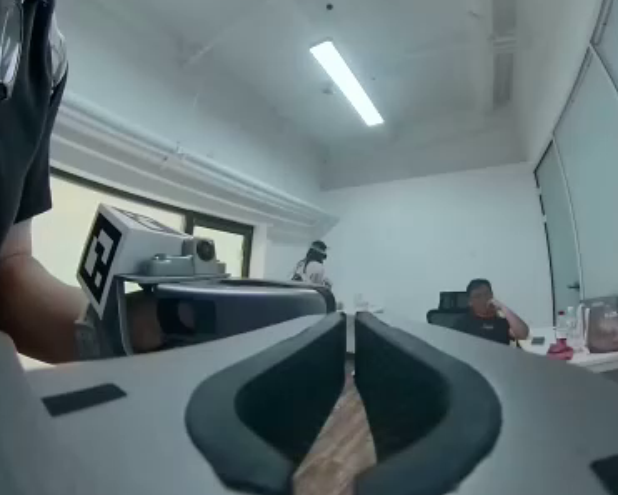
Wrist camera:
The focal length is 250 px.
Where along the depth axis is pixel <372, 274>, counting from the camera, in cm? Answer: 338.1 centimeters, roughly.
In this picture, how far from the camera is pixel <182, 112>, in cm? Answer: It's about 210.8 centimeters away.
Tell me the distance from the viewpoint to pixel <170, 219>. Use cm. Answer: The camera is 254.7 centimeters from pixel <170, 219>.
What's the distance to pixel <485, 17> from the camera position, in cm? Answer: Pixel <485, 17> sits about 123.7 centimeters away.
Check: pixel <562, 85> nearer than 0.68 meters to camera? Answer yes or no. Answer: no
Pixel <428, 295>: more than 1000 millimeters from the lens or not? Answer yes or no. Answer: yes
